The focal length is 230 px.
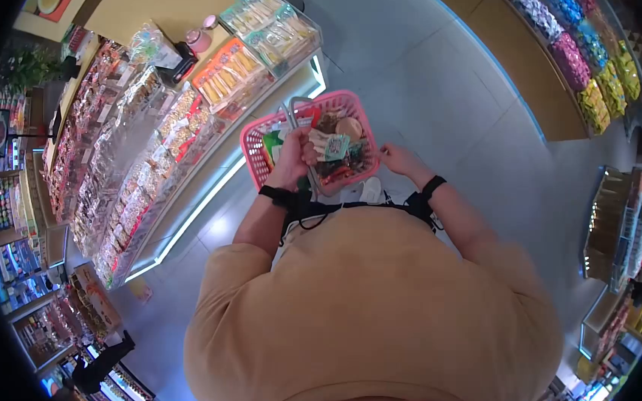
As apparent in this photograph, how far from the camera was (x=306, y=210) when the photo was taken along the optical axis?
569mm

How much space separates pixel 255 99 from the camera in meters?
0.876

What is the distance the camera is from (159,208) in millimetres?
952

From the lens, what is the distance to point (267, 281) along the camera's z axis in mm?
279

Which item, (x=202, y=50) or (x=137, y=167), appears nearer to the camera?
(x=202, y=50)

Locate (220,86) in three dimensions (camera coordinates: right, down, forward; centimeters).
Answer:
(-40.2, -43.4, 76.8)

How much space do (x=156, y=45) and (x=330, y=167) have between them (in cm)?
75.8

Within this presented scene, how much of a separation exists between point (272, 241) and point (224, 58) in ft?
2.566

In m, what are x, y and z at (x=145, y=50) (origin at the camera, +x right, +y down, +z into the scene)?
(-0.609, -0.482, 0.489)

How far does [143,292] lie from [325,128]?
7.543ft

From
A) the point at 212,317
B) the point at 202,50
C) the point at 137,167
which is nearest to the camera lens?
the point at 212,317

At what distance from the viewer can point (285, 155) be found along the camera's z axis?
49.7cm

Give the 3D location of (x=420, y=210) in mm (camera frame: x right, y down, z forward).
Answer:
(230, 25, 508)

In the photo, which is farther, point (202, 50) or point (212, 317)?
point (202, 50)

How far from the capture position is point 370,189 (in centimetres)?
141.4

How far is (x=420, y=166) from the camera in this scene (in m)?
0.505

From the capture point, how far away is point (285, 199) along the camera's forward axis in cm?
51.0

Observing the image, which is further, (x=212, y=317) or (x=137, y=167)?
(x=137, y=167)

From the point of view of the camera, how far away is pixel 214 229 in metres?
1.676

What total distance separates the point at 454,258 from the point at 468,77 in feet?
5.665

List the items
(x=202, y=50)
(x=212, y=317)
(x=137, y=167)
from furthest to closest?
1. (x=137, y=167)
2. (x=202, y=50)
3. (x=212, y=317)

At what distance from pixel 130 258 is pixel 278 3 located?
1567 millimetres

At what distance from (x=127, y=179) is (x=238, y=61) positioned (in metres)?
0.774
